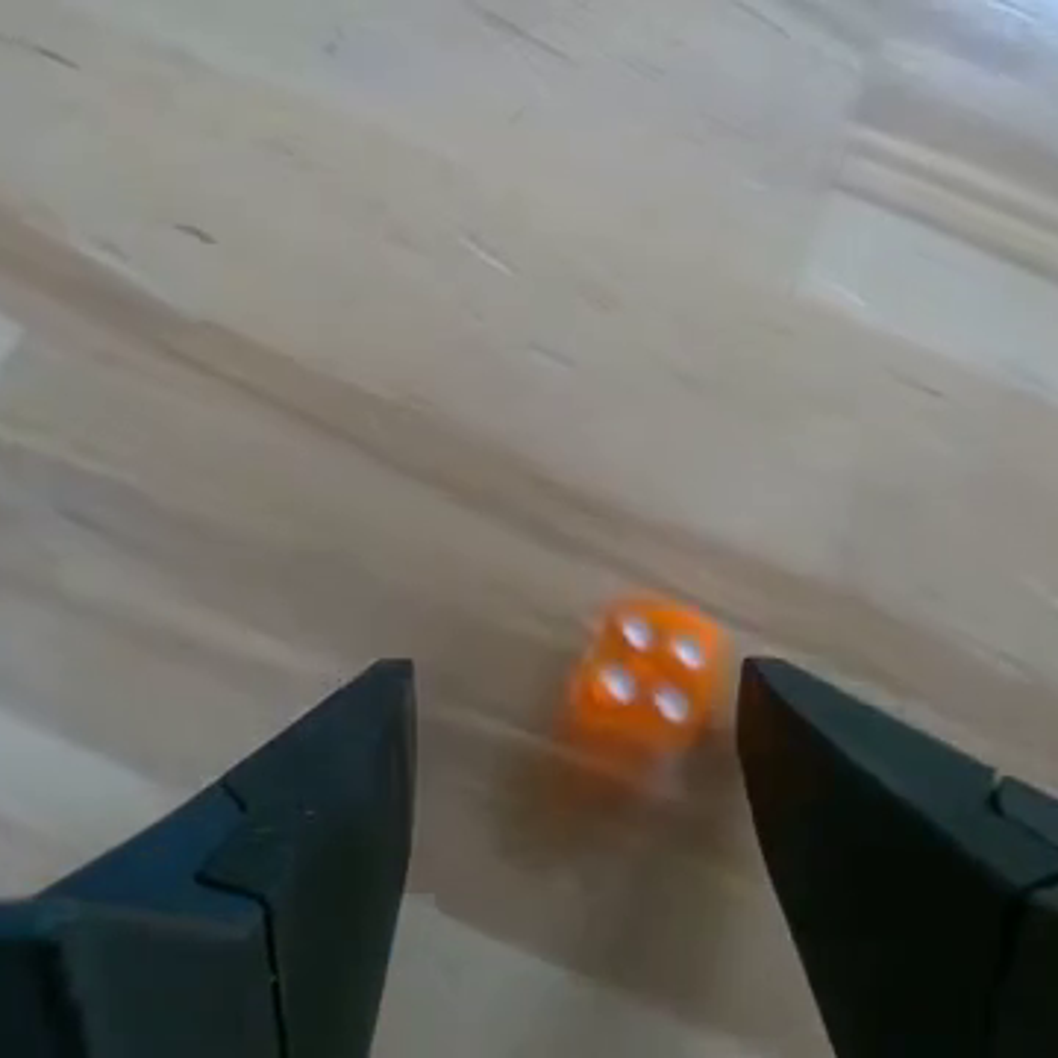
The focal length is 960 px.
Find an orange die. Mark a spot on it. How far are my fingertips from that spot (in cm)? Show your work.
Where the fingertips would meet: at (595, 690), depth: about 10.9 cm
Orange die: at (645, 683), depth: about 11.2 cm
Forward = object depth - fingertip depth = 11.2 - 10.9 = 0.3 cm
Right of the fingertips: about 0.6 cm
Down from the fingertips: about 0.0 cm
Total distance = sqrt(forward^2 + right^2 + down^2) = sqrt(0.3^2 + 0.6^2 + 0.0^2) = 0.7 cm
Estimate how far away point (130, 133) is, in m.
0.13
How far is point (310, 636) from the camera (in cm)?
11.9
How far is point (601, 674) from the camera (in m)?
0.11
